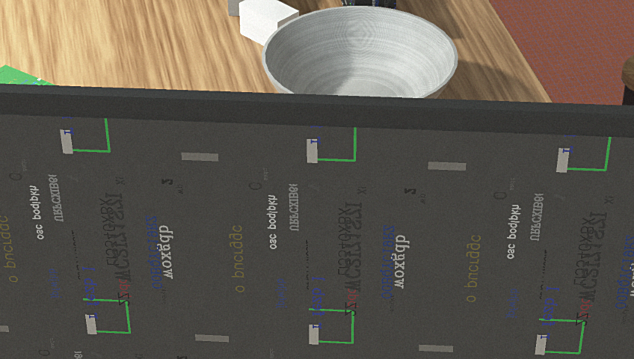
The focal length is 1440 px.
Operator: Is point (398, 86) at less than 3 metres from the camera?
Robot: Yes.
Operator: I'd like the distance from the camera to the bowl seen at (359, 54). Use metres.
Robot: Around 1.33 metres.
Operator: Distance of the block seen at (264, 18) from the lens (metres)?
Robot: Around 1.36 metres.
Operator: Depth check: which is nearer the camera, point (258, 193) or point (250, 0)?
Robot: Point (258, 193).
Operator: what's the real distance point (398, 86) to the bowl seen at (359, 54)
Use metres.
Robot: Around 0.05 metres.
